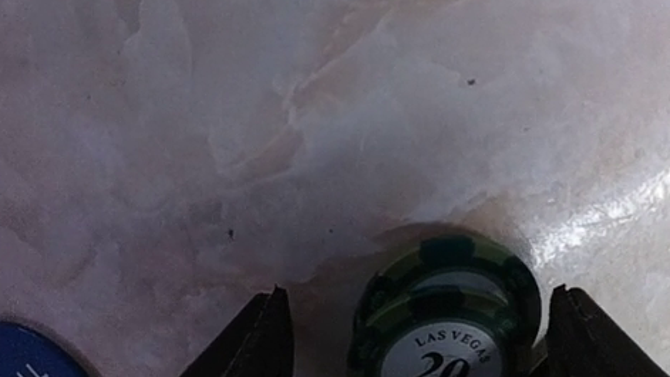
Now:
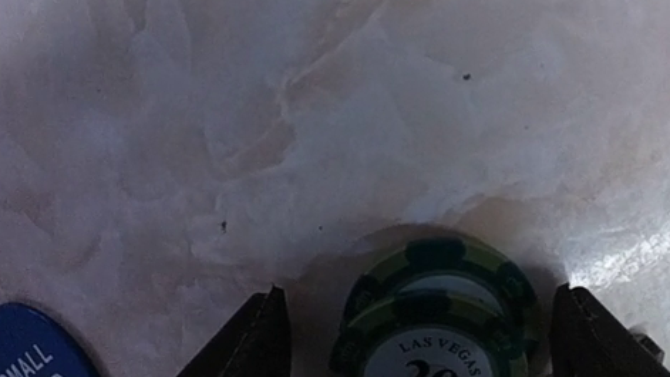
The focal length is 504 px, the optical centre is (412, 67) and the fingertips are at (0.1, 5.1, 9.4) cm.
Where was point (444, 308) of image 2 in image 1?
[458, 302]
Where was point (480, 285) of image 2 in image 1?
[488, 278]
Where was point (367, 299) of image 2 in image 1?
[382, 298]
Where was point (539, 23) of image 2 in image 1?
[539, 31]
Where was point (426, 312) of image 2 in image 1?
[440, 307]
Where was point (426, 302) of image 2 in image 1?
[440, 298]
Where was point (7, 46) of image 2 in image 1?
out of view
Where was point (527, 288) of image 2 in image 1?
[529, 279]
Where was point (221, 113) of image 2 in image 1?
[225, 119]
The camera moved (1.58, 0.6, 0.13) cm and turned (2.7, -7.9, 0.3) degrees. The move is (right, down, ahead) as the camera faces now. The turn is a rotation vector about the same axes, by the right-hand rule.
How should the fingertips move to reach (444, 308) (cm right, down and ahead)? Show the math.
Match in image 1: (458, 302)
Lens distortion: large, but it mostly cancels out here
With the camera's turn undone = (458, 302) rotated by (-2.7, 7.9, -0.3) degrees = (533, 337)
Parallax in x = 533 - 444 = 89 px
Pixels from centre = 533 - 412 = 121 px
Depth = (focal length * move right - pixels from centre * move ahead) / parallax = (504 * 1.58 - 121 * 0.13) / 89 = (796.32 - 15.73) / 89 = 780.59 / 89 = 8.8 cm
Right of the camera: about 0.6 cm
Down from the camera: about 4.5 cm
Offset = (right, down, depth) - fingertips = (0.6, 4.5, 8.8) - (0.1, 5.1, 9.4) = (0.5, -0.6, -0.6) cm
Between the fingers? yes
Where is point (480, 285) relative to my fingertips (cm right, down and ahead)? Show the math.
Match in image 1: (488, 278)
Lens distortion: large, but it mostly cancels out here
With the camera's turn undone = (488, 278) rotated by (-2.7, 7.9, -0.3) degrees = (565, 313)
Parallax in x = 565 - 480 = 85 px
Pixels from centre = 565 - 412 = 153 px
Depth = (focal length * move right - pixels from centre * move ahead) / parallax = (504 * 1.58 - 153 * 0.13) / 85 = (796.32 - 19.89) / 85 = 776.43 / 85 = 9.1 cm
Right of the camera: about 1.3 cm
Down from the camera: about 4.2 cm
Offset = (right, down, depth) - fingertips = (1.3, 4.2, 9.1) - (0.1, 5.1, 9.4) = (1.2, -0.9, -0.3) cm
Between the fingers? yes
